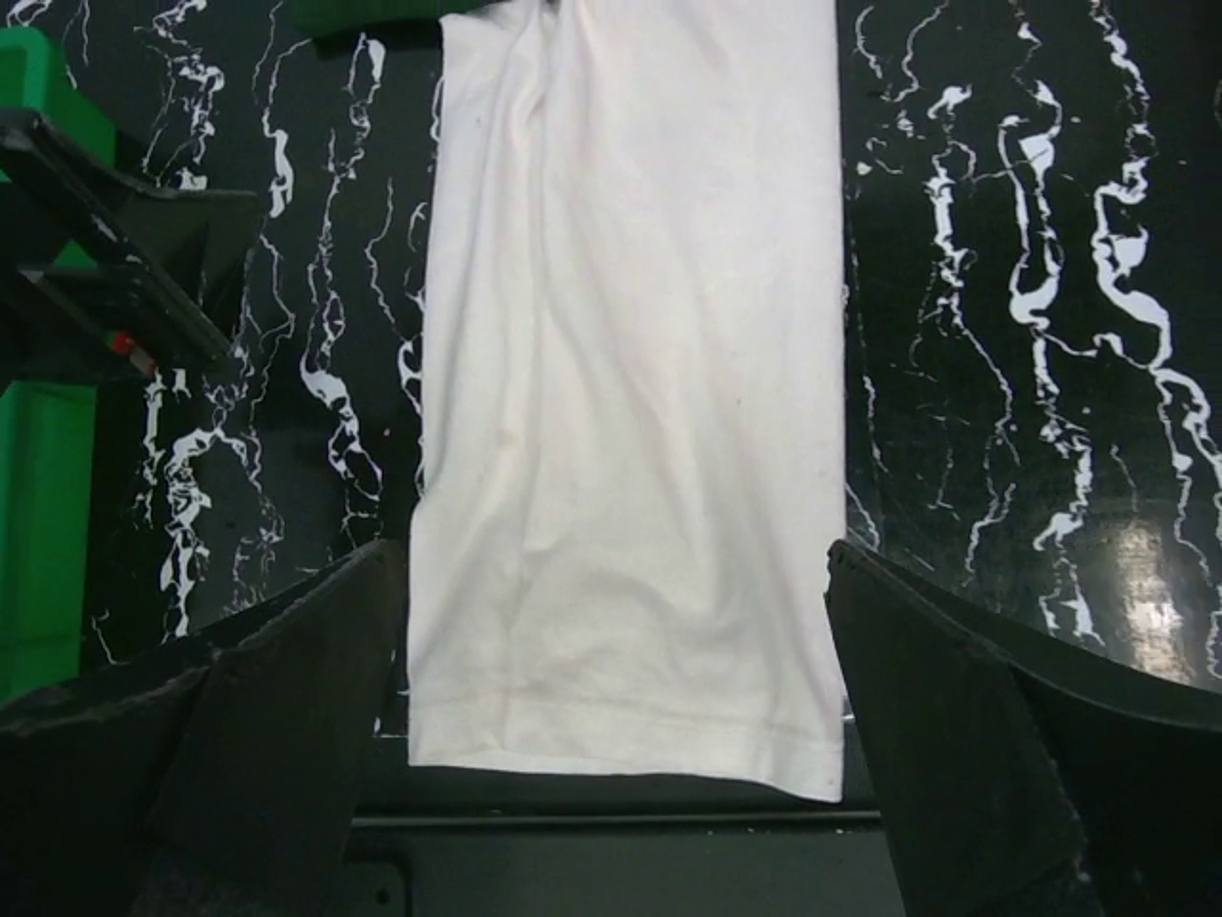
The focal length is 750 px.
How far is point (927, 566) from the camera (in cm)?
32.8
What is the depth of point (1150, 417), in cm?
32.3
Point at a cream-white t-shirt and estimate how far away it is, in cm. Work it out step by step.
Position in the image: (631, 383)
Edge pixels: (422, 401), (842, 401)
Apparent span = 842 - 422 = 420 px
Real span ≈ 20.0 cm
Distance = focal length × real span / apparent span = 750 × 20.0 / 420 = 35.7 cm
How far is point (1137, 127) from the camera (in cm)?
34.3
